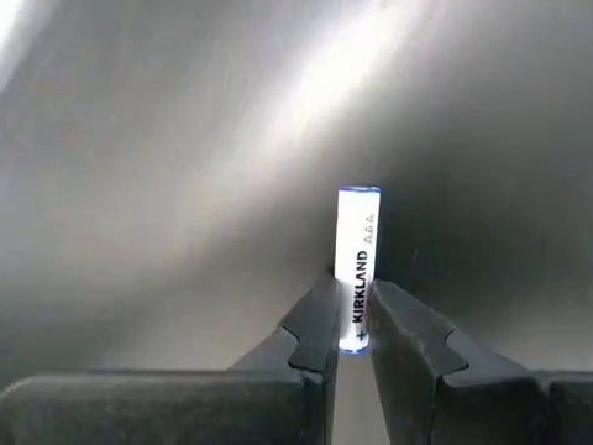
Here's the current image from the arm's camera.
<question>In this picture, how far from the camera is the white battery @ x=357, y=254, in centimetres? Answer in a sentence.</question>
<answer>Relative to the camera, the white battery @ x=357, y=254 sits at a depth of 10 centimetres.</answer>
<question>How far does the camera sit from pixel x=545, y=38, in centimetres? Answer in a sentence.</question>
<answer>The distance between the lens and pixel x=545, y=38 is 9 centimetres.</answer>
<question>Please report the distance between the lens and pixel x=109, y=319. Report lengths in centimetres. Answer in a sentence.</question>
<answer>Pixel x=109, y=319 sits 12 centimetres from the camera.</answer>
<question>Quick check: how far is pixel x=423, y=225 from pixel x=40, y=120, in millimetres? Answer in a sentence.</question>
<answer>The distance separating pixel x=423, y=225 and pixel x=40, y=120 is roughly 112 millimetres.</answer>
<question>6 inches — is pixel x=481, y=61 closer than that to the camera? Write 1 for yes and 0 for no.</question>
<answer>1</answer>
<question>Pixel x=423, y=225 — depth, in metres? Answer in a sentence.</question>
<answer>From the lens, pixel x=423, y=225 is about 0.10 metres away.</answer>
